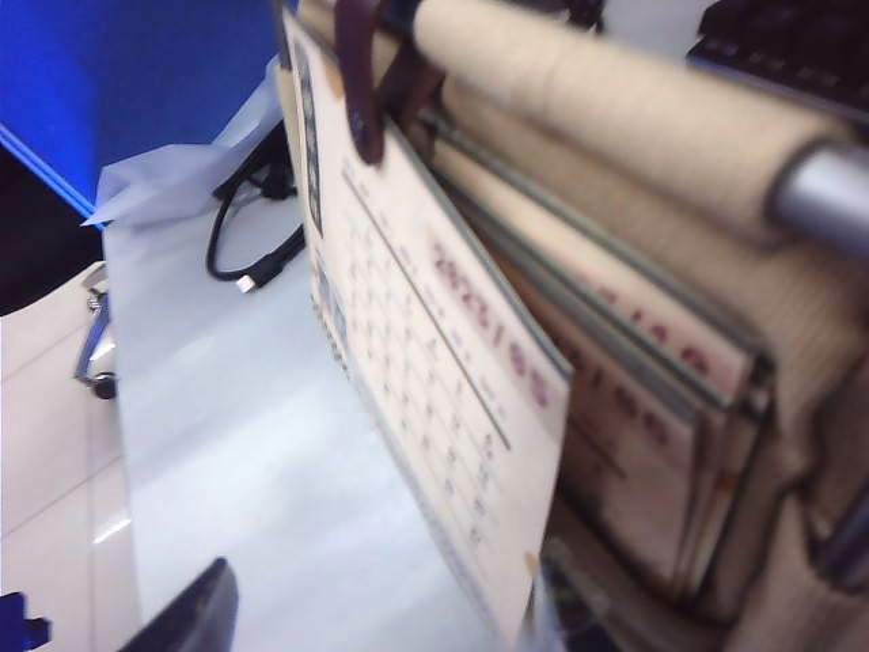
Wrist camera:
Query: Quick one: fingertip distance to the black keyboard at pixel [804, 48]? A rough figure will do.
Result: 24 cm.
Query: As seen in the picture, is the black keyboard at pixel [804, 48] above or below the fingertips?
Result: Above.
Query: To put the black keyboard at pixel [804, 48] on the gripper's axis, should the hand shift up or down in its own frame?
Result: Up.
